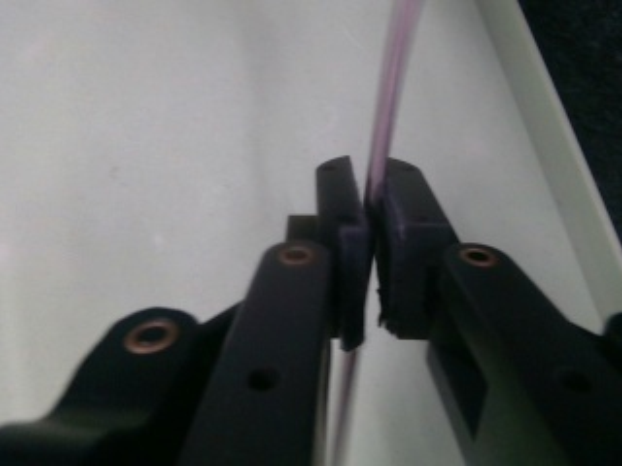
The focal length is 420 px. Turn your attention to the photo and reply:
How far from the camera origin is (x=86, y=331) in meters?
0.175

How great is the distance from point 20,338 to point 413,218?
176mm

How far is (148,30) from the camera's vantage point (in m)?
0.197

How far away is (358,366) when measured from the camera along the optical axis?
0.153 metres

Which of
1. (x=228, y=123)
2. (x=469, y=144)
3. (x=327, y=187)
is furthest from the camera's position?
(x=228, y=123)

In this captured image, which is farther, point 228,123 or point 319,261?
point 228,123

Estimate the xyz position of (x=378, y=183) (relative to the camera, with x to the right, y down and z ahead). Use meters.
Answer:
(0.016, -0.012, 0.099)

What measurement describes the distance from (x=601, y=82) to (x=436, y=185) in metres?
0.073

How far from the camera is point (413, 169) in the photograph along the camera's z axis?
0.103m

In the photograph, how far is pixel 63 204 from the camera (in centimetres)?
18.8

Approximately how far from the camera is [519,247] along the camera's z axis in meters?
0.149

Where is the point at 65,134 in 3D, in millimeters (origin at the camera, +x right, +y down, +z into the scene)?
(-110, -44, 194)

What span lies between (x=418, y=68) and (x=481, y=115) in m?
0.032

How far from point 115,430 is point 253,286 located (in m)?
0.030

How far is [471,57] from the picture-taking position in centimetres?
16.6

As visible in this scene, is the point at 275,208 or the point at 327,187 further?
the point at 275,208

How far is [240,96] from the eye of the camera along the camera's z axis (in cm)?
18.2

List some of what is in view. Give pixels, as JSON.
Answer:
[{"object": "narrow shaft", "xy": [389, 88]}]
